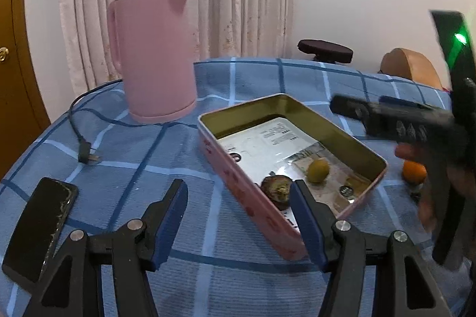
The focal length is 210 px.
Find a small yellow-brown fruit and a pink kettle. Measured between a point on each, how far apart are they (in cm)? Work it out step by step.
Small yellow-brown fruit: at (317, 167), depth ≈ 22.6 cm
Pink kettle: at (154, 55), depth ≈ 28.8 cm
Offset in the image plane ≈ 26.8 cm
Depth offset = 28.8 - 22.6 = 6.2 cm
Straight-line distance = √(offset in the image plane² + depth offset²) = √(26.8² + 6.2²) = 27.5 cm
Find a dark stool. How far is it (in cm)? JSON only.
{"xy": [324, 51], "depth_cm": 189.7}
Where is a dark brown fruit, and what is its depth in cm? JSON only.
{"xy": [278, 191], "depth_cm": 20.1}
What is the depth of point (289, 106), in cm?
32.8
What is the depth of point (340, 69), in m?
0.45
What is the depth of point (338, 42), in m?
2.25
